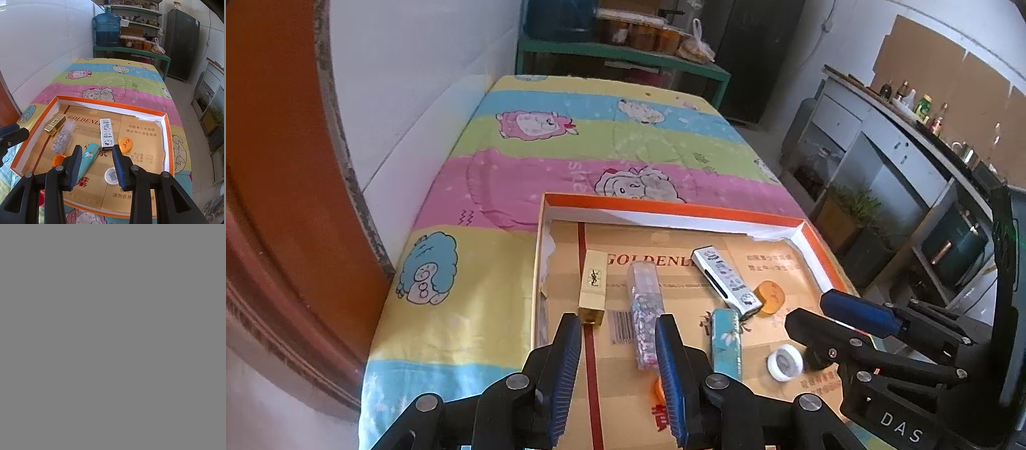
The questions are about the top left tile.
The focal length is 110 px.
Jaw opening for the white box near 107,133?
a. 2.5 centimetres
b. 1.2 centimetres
a. 2.5 centimetres
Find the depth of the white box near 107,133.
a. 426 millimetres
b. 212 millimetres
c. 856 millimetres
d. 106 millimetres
b. 212 millimetres
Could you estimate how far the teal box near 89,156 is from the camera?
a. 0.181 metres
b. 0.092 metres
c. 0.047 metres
a. 0.181 metres
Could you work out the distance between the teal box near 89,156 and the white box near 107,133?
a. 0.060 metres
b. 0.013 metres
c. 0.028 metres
a. 0.060 metres
